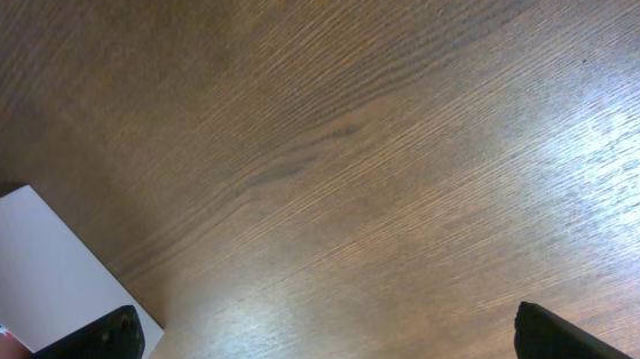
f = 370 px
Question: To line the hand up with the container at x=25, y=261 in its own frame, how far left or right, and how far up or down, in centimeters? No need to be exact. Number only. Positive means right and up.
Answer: (-24, -10)

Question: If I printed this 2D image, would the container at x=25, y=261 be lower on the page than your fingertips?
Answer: no

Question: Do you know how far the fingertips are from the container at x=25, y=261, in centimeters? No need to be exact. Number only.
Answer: 31

